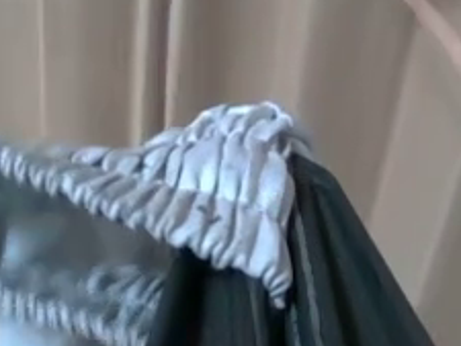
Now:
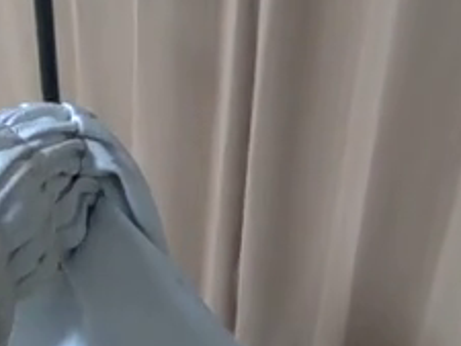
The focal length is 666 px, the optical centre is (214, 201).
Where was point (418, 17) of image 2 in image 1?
[321, 82]
